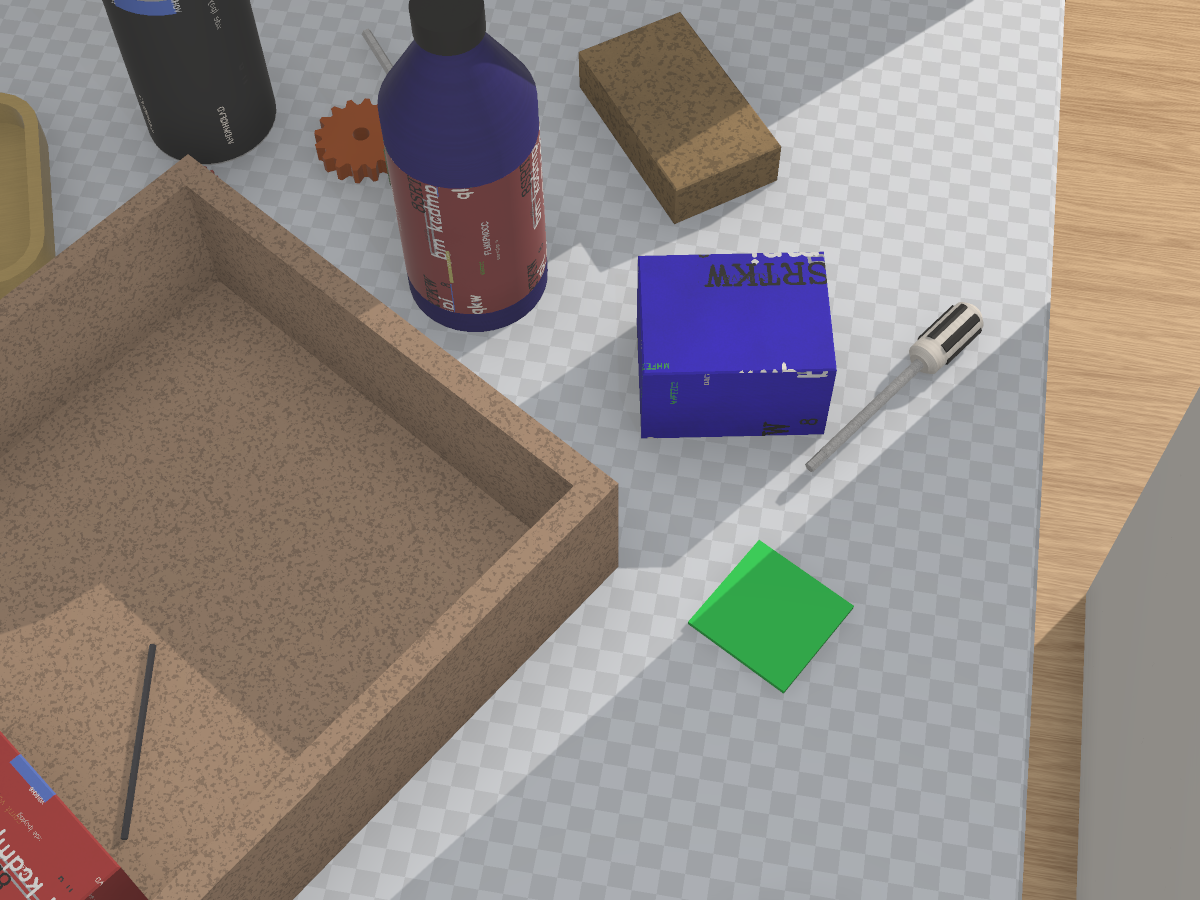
What distance separates the driver bit at 138,743 from the camera? Answer in a sentence. -> The camera is separated from the driver bit at 138,743 by 70.4 cm.
For a two-finger grasp, how wide is the box at 734,345? Answer in a sentence. -> The span of the box at 734,345 from edge to edge is 8.5 cm.
How long would a straight line from the gear at 352,142 to the screwdriver at 922,359 be? Answer in a sentence. -> The distance of the gear at 352,142 from the screwdriver at 922,359 is about 30.6 cm.
Between the box at 734,345 and the gear at 352,142, which is further from where the shot was taken? Answer in a sentence. -> For the gear at 352,142 versus the box at 734,345, the deeper object is the gear.
In this picture, how far from the camera is the screwdriver at 922,359? Answer in a sentence. -> From the viewpoint of this photo, the screwdriver at 922,359 is 78.7 cm away.
Checking: how far is the box at 734,345 from the driver bit at 138,743? Answer in a sentence. -> Taking depth into account, the box at 734,345 and the driver bit at 138,743 are 30.3 cm apart.
